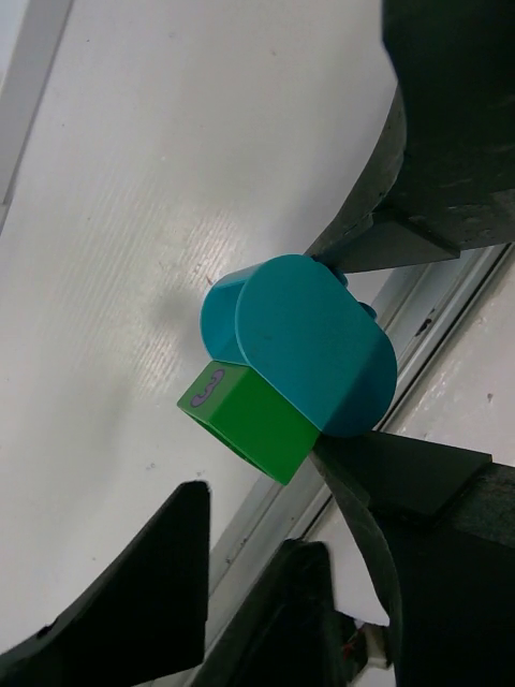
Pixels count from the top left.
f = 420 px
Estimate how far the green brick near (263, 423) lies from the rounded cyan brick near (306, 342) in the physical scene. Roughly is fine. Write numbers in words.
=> one inch
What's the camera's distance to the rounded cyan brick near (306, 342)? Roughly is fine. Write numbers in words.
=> five inches
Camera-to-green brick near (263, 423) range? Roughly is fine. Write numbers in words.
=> five inches
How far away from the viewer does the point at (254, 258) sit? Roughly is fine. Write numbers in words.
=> eleven inches
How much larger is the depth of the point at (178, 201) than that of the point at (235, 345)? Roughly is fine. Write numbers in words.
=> six inches
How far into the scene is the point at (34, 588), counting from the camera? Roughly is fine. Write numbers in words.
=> sixteen inches
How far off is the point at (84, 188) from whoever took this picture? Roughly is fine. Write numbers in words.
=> eleven inches
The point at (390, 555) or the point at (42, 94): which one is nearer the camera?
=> the point at (390, 555)
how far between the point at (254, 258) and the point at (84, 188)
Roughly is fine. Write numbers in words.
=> five inches
